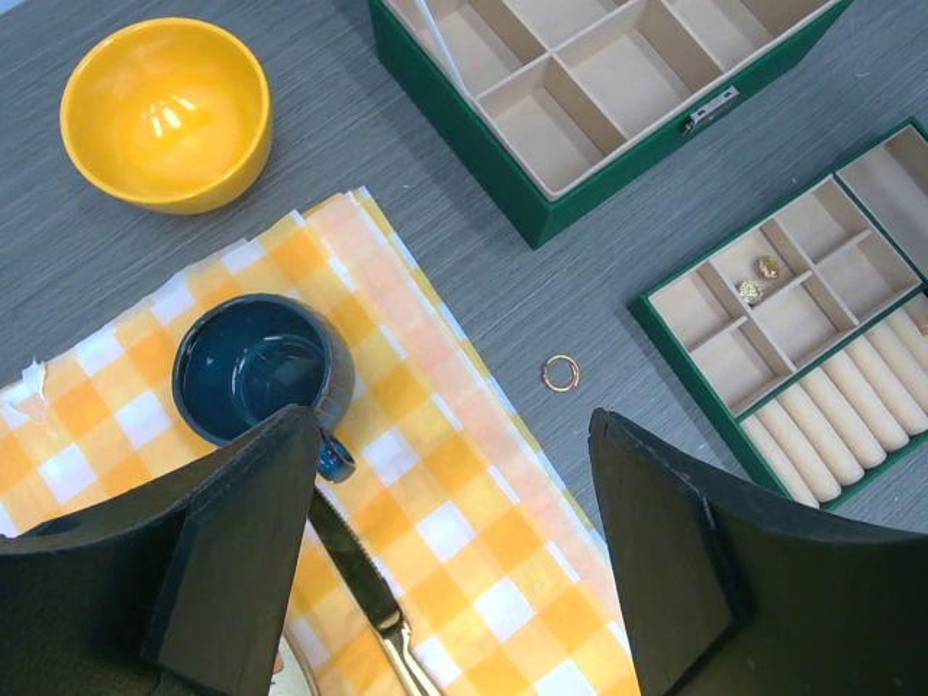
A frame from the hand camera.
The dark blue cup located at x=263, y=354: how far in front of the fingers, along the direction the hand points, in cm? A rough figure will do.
Around 13 cm.
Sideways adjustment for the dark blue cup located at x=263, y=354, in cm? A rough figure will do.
11 cm left.
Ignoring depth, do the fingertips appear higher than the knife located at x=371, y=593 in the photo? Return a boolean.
True.
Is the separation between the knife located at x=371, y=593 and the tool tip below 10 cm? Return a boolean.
False
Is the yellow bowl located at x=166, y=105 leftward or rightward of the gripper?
Left.
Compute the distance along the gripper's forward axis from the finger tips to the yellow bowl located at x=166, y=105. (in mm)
Around 249 mm.
